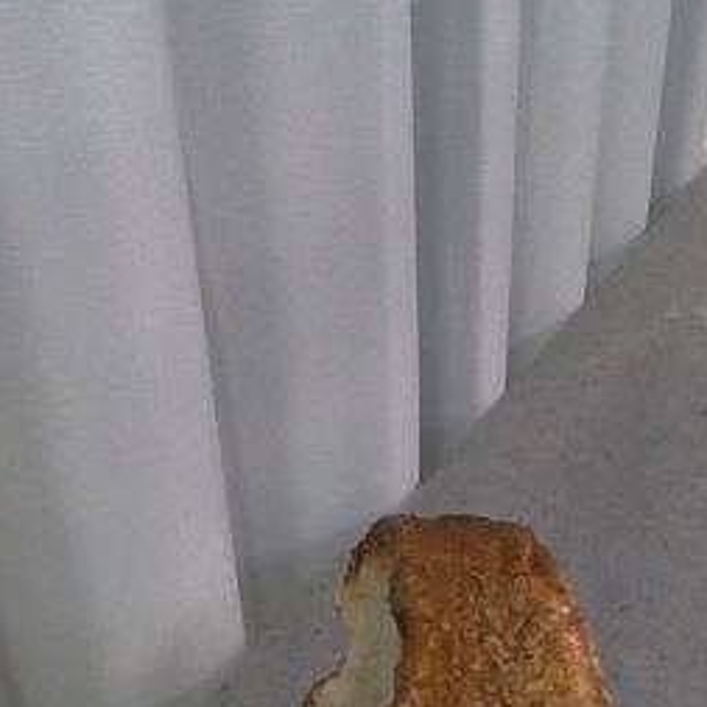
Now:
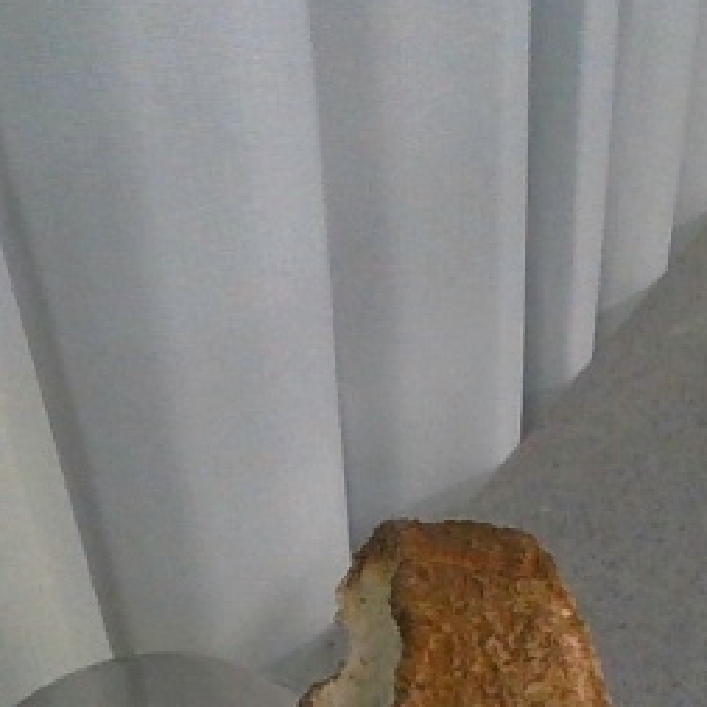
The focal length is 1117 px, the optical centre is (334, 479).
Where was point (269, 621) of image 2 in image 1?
[163, 664]
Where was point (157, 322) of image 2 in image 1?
[31, 367]
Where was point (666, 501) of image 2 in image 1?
[570, 538]
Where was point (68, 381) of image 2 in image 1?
out of view
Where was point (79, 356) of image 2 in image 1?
out of view
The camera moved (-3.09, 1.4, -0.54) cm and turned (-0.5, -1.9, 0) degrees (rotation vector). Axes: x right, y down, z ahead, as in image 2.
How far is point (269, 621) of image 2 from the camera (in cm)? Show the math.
Same point in image 1: (163, 664)
Lens distortion: small
Corrected for the turn = (163, 664) rotated by (0.5, 1.9, 0) degrees = (201, 653)
Disparity in x = 201 - 269 = -68 px
Pixels from centre = 201 - 334 = -133 px
Depth = (focal length * move right - pixels from centre * move ahead) / disparity = (1117 * (-3.09) - (-133) * (-0.54)) / (-68) = (-3451.53 - 71.82) / (-68) = -3523.35 / (-68) = 51.8 cm
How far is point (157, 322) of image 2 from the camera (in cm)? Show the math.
Same point in image 1: (31, 367)
Lens distortion: small
Corrected for the turn = (31, 367) rotated by (0.5, 1.9, 0) degrees = (70, 358)
Disparity in x = 70 - 157 = -87 px
Pixels from centre = 70 - 334 = -264 px
Depth = (focal length * move right - pixels from centre * move ahead) / disparity = (1117 * (-3.09) - (-264) * (-0.54)) / (-87) = (-3451.53 - 142.56) / (-87) = -3594.09 / (-87) = 41.3 cm
